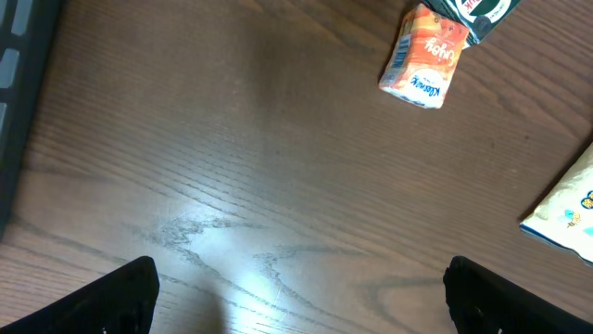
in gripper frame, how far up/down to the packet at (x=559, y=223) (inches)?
down by 4.8 inches
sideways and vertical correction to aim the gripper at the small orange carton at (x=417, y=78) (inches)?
right by 3.9 inches, up by 1.1 inches
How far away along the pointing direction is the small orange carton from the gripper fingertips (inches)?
7.4 inches
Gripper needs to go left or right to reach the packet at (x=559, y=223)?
right
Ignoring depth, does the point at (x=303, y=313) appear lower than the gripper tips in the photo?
yes
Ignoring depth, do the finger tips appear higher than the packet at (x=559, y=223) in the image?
no
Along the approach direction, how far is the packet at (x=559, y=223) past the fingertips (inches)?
7.5 inches
